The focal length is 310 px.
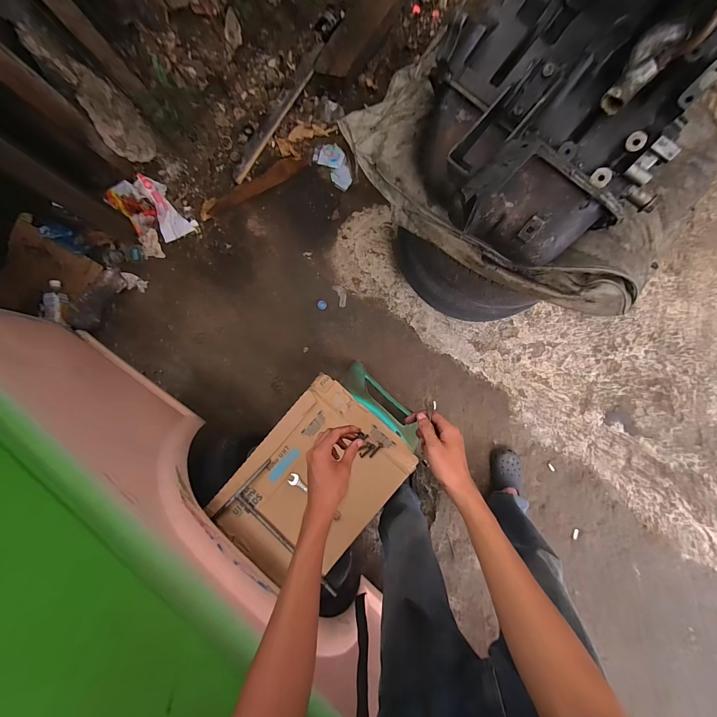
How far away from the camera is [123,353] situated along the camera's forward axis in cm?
117.4

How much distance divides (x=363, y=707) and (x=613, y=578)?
1071mm

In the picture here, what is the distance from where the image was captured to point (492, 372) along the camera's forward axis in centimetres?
113.4

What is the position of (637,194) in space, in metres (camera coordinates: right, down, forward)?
(0.440, -0.258, 0.489)

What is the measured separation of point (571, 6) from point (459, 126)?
0.19 m

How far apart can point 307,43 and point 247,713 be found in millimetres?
1628

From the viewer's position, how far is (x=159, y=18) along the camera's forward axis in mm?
896

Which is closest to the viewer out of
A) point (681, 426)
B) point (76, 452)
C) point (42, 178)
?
point (76, 452)

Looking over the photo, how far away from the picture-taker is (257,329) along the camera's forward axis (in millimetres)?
1181

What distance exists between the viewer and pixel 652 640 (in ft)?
3.38

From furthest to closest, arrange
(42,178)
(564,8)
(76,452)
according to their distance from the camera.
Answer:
1. (42,178)
2. (76,452)
3. (564,8)

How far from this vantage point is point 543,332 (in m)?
1.15

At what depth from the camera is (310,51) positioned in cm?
107.0

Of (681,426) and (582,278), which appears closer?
(582,278)

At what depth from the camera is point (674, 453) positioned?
1.09 metres

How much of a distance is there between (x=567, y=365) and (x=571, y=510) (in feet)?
1.66

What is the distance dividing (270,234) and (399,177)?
688 mm

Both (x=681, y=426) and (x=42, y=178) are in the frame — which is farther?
(x=681, y=426)

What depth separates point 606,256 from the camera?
22.38 inches

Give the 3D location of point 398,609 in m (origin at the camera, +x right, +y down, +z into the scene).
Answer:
(0.069, 0.430, 0.533)

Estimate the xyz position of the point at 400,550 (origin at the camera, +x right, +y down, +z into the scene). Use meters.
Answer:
(0.085, 0.387, 0.627)

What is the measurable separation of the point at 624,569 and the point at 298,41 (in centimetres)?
213.7

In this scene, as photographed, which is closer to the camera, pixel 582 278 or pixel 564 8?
pixel 564 8
